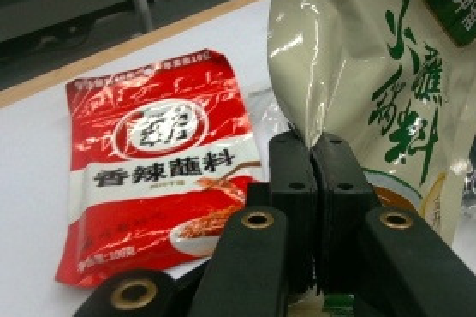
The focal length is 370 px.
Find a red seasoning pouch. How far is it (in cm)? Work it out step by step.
Position in the image: (166, 167)
Opposite edges: (71, 185), (254, 144)
Size in pixels = √((254 − 71)² + (185 − 144)²) = 188 px
Real size ≈ 15.3 cm
Depth = focal length × real size / size in pixels = 370 × 15.3 / 188 = 30.1 cm
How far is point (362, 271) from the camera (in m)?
0.083
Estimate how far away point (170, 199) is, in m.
0.272
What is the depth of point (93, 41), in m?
1.986
